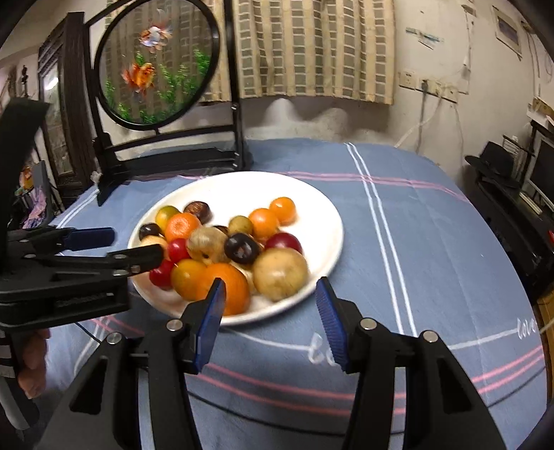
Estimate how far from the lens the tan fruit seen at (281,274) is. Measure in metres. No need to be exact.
0.16
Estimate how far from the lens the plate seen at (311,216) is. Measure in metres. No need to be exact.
0.28
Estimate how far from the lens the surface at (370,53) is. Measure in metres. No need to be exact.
0.59
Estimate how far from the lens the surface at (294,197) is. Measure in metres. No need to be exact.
0.30
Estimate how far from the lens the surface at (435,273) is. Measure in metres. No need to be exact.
0.19
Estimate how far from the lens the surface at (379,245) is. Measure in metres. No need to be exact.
0.24
